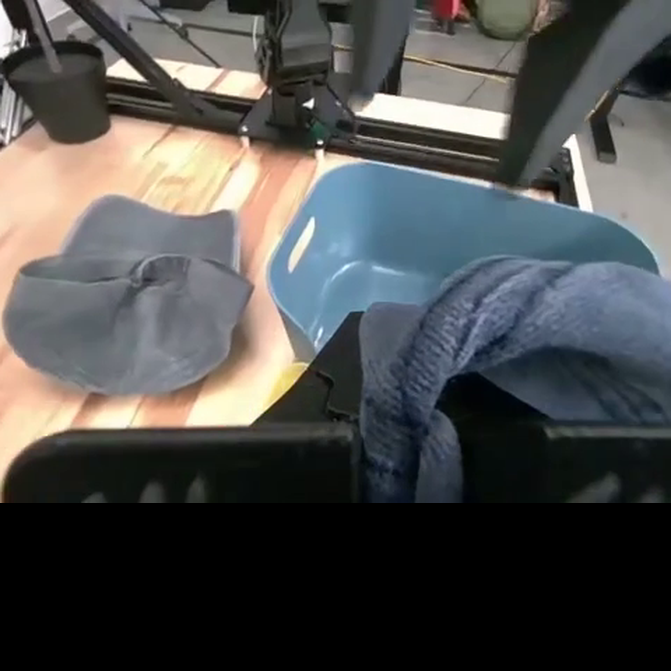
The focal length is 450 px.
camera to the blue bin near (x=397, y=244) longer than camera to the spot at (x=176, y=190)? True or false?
false
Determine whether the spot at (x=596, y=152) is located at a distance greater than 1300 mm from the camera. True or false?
true
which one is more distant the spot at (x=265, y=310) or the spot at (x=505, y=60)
That's the spot at (x=505, y=60).
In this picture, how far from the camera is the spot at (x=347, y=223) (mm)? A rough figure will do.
Roughly 448 mm from the viewpoint.
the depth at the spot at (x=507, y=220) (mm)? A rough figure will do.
411 mm, roughly.
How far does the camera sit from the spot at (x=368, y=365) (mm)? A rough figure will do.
The camera is 76 mm from the spot at (x=368, y=365).
